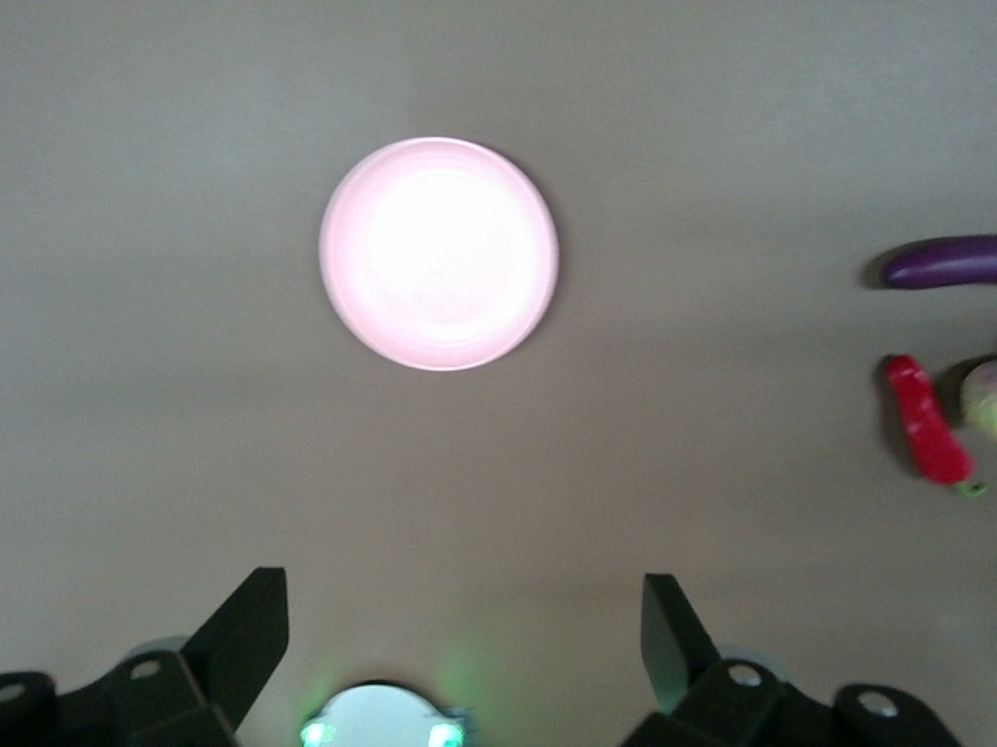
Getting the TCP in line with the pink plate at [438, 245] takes 4.7 centimeters to the left and 14.8 centimeters up.
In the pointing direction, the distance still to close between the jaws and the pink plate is 38.1 centimeters.
